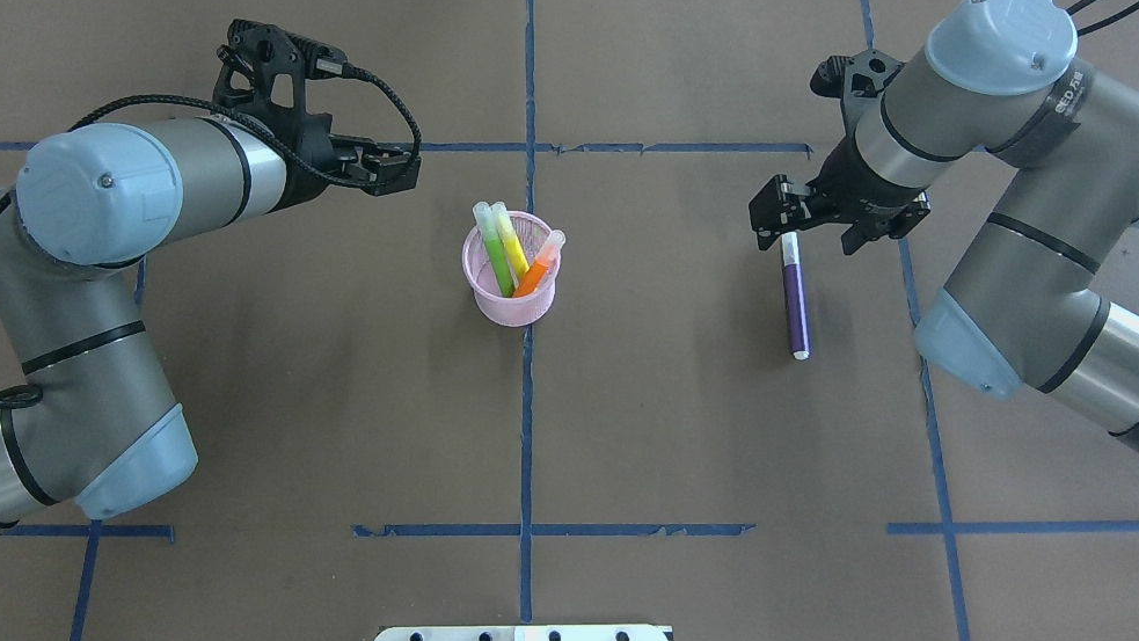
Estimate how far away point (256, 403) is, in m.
0.79
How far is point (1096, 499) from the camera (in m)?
0.77
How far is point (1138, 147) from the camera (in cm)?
50.8
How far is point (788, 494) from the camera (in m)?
0.77
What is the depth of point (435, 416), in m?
0.79
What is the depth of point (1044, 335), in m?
0.53
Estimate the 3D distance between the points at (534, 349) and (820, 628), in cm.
36.4
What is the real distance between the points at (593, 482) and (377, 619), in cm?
23.0
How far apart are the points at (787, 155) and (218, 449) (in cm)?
66.3
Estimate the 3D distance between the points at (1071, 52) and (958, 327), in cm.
18.5
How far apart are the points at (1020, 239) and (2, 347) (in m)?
0.91
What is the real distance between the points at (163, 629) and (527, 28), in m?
0.71
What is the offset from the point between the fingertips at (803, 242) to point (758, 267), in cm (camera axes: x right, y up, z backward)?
-2.8, -2.6, -6.2
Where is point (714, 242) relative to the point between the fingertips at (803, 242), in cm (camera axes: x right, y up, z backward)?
-7.3, 0.0, -6.7
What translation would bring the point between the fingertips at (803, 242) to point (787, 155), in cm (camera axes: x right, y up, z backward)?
1.5, 9.6, -10.5
